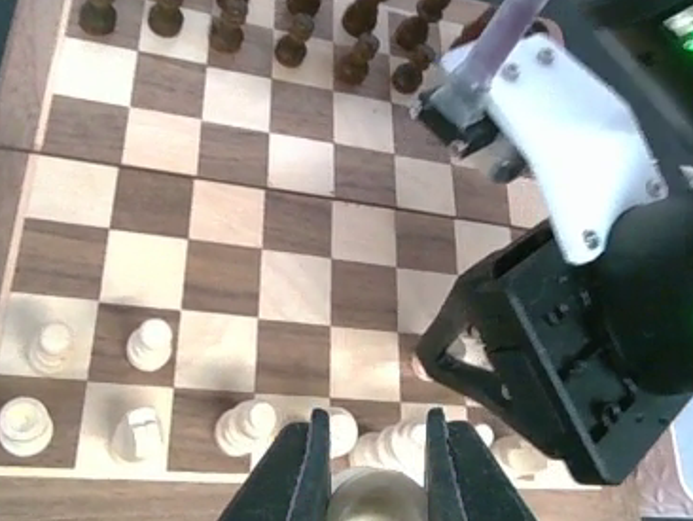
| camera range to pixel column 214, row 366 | 29 centimeters. |
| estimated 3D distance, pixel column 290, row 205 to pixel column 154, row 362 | 9 centimeters. |
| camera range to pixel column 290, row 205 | 33 centimeters. |
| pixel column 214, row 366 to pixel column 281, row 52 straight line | 15 centimeters. |
